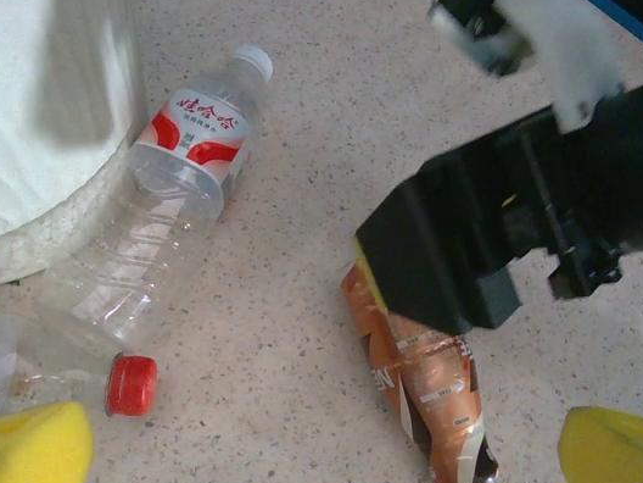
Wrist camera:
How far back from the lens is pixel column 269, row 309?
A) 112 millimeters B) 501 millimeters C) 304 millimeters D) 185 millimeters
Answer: C)
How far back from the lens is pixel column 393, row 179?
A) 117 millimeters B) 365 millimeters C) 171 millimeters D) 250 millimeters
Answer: B)
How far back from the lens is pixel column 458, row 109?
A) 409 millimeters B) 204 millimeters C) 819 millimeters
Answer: A)
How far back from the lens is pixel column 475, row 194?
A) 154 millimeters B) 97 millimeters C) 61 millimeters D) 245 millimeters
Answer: A)
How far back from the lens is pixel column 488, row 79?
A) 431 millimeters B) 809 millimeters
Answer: A)
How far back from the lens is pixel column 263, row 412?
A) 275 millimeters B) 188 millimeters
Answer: A)
